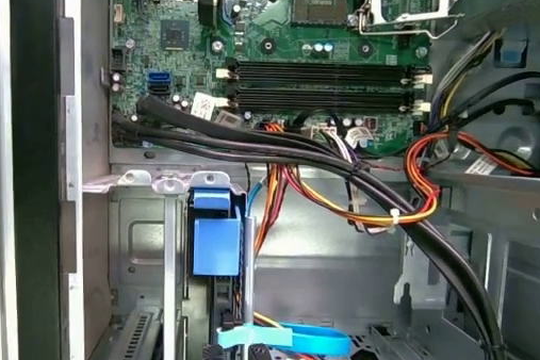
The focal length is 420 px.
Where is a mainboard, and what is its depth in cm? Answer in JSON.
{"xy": [261, 41], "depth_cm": 32.0}
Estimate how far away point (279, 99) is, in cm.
31.9
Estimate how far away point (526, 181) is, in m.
0.216
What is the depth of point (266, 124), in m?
0.305
